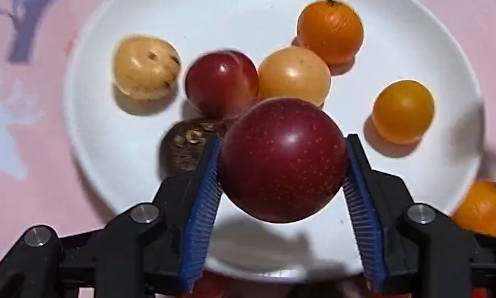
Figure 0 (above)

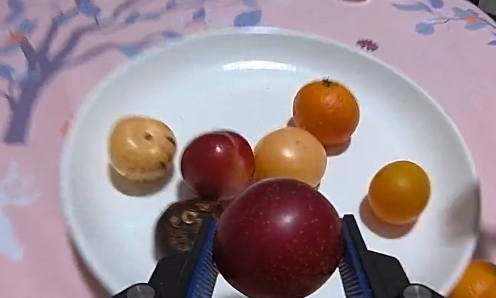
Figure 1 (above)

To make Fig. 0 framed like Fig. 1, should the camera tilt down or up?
Up

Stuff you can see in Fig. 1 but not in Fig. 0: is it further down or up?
Up

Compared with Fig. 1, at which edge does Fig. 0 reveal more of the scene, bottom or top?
Bottom

